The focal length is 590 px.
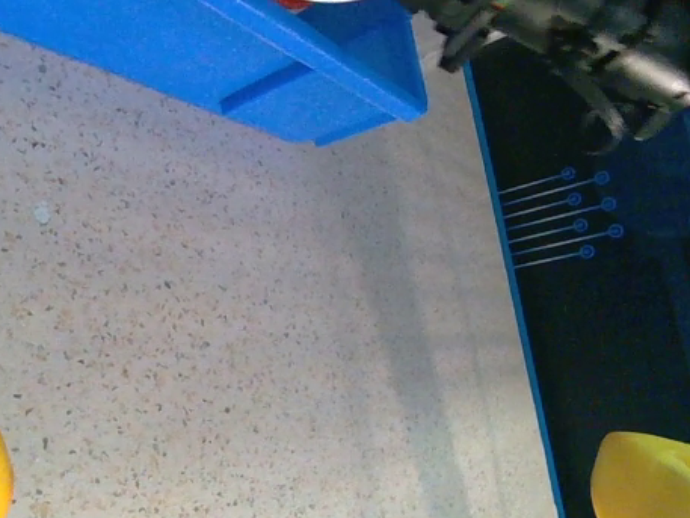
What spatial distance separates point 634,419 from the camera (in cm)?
75.8

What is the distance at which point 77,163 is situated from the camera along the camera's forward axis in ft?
0.859

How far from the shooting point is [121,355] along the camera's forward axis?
26.1cm

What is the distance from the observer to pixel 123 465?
9.81 inches

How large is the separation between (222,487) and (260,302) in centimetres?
10.7

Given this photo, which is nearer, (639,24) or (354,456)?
(639,24)

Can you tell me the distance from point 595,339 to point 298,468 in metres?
0.563

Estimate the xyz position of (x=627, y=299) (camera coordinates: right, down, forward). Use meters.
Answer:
(0.355, 0.051, 0.775)

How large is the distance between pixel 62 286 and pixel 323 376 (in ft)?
0.639

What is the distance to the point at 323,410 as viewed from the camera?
0.383 meters

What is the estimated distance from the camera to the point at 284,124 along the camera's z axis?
376 mm

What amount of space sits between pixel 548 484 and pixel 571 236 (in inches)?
12.50

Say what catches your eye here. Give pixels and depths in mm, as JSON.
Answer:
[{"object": "countertop", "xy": [186, 339], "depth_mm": 296}, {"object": "bin", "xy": [156, 29], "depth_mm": 251}]

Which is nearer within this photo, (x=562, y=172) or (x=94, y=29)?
(x=94, y=29)

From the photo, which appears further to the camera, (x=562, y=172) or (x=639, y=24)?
(x=562, y=172)

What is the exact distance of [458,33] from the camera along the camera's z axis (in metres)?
0.291

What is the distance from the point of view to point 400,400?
1.545ft

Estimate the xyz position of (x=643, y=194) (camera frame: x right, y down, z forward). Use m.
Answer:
(0.377, -0.083, 0.776)
